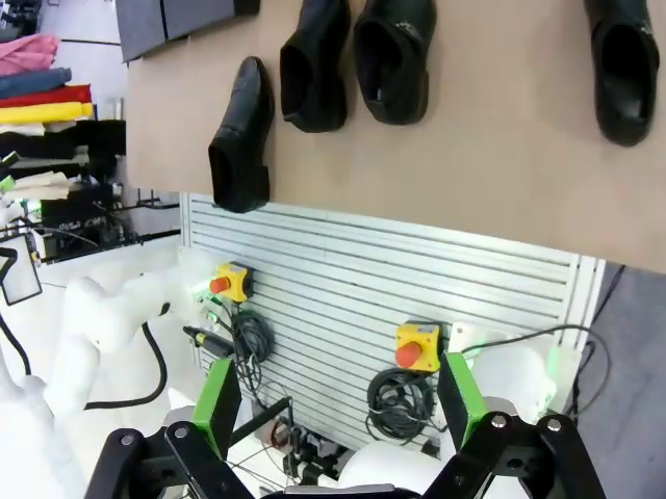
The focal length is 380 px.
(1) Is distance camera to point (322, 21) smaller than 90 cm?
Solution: yes
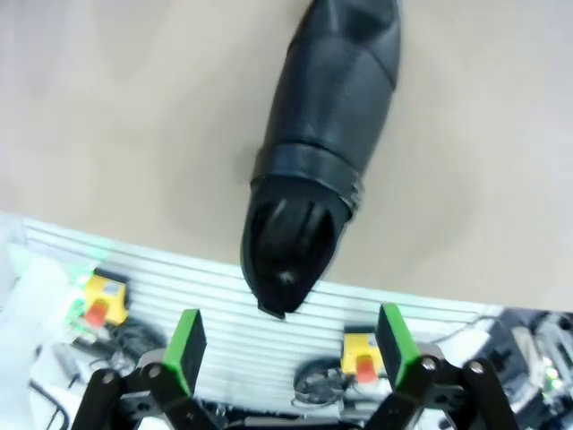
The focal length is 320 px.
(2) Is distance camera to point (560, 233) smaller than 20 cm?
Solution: no
